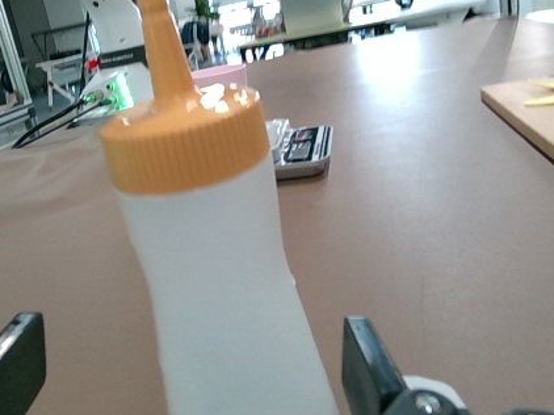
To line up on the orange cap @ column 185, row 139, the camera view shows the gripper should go up.
